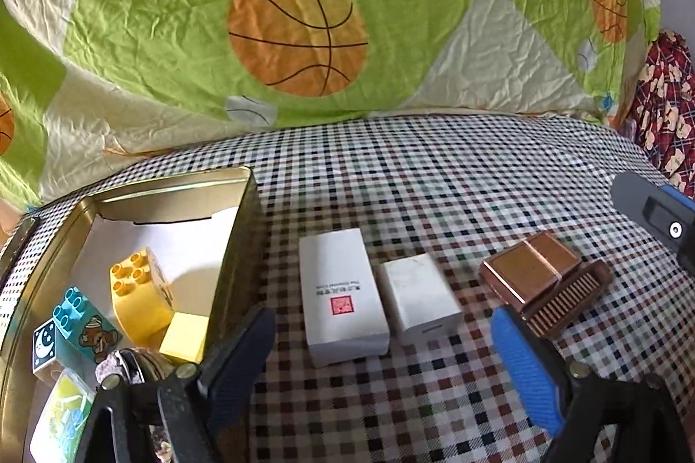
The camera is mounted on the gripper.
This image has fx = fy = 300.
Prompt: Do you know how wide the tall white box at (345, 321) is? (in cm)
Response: About 3.9 cm.

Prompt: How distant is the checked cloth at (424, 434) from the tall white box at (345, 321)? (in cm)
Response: About 7.0 cm.

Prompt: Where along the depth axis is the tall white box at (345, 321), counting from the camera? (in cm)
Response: About 13.9 cm.

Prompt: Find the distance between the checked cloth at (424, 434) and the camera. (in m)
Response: About 0.118 m.

